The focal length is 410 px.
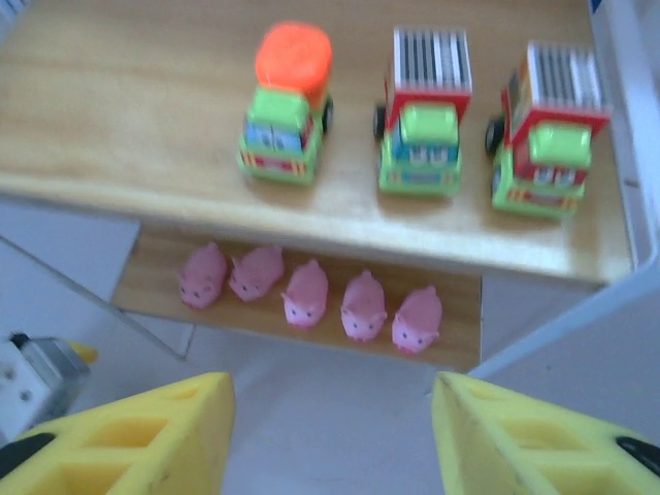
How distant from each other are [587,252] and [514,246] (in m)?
0.026

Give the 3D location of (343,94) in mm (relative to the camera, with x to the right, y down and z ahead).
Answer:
(7, -68, 181)

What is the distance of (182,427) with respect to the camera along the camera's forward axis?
0.216 ft

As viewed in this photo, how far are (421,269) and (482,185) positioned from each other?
172 mm

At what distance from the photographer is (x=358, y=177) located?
16.1cm

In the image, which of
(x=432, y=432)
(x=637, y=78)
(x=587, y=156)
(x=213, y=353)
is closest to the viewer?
(x=587, y=156)

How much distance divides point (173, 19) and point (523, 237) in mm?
196

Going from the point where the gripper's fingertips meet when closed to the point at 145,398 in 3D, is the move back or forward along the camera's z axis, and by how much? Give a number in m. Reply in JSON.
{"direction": "back", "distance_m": 0.018}

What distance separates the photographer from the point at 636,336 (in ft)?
1.531

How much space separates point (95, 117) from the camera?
6.90 inches

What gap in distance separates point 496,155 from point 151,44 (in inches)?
6.64

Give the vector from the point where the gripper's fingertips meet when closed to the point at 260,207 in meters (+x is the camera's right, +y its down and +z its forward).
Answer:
(-0.027, -0.049, 0.061)

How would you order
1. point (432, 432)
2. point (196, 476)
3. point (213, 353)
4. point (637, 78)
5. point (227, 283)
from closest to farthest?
point (196, 476) < point (637, 78) < point (227, 283) < point (432, 432) < point (213, 353)

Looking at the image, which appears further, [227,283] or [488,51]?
[227,283]

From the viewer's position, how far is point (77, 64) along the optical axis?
0.190 metres

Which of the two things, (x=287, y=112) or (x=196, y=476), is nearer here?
(x=196, y=476)

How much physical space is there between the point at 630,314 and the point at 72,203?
570 millimetres

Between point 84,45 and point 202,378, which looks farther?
point 84,45

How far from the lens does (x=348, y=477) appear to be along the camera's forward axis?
405mm

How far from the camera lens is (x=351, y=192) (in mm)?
158

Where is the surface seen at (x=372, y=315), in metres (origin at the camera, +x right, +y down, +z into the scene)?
(0.032, 0.048, 0.289)

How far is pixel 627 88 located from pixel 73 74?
0.235 metres

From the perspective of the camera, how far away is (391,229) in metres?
0.151

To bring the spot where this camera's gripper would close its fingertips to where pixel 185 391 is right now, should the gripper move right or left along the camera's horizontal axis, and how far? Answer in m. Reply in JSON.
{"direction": "left", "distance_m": 0.030}

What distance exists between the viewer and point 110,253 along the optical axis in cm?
51.7

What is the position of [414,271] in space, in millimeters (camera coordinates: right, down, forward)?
(68, 19, 323)

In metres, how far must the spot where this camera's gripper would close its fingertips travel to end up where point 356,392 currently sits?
0.371
